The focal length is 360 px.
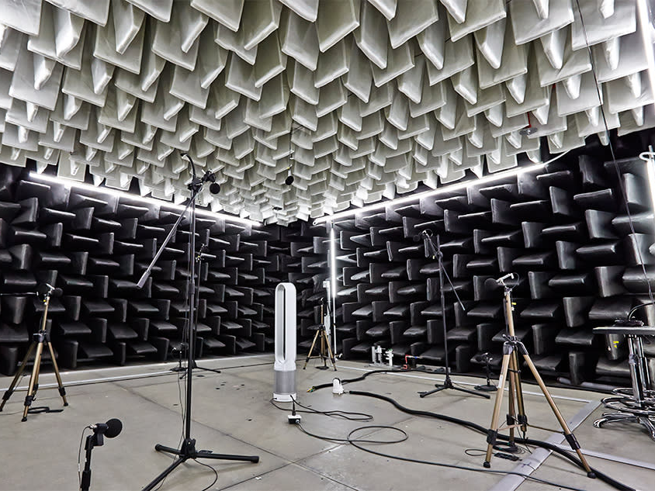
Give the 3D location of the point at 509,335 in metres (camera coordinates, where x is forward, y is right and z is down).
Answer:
(2.21, 1.08, 0.54)

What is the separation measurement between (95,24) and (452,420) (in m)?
3.98

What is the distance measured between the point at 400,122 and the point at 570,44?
1397 millimetres

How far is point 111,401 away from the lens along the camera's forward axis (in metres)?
3.38

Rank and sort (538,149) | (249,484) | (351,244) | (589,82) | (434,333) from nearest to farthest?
(249,484) → (589,82) → (538,149) → (434,333) → (351,244)

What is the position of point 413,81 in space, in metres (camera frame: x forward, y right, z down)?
(3.12, 0.72, -1.39)

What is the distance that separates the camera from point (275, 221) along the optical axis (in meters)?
7.37

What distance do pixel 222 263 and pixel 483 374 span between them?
14.9ft

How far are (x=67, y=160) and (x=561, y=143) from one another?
19.4ft

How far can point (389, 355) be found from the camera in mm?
5678

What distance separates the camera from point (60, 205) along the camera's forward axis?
496cm

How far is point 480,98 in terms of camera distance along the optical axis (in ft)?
11.0

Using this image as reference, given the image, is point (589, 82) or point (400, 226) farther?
point (400, 226)

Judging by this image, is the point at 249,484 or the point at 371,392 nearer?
the point at 249,484

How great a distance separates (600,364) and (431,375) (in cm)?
185

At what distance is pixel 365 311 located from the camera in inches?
248

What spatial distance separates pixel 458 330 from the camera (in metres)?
5.07

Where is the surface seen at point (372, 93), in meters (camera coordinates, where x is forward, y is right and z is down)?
(3.38, 0.41, -1.41)

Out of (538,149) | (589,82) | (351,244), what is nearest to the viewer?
(589,82)

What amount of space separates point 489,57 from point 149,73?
8.42ft

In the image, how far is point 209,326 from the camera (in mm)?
6239

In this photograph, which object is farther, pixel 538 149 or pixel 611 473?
pixel 538 149

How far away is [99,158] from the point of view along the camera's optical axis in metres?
4.37
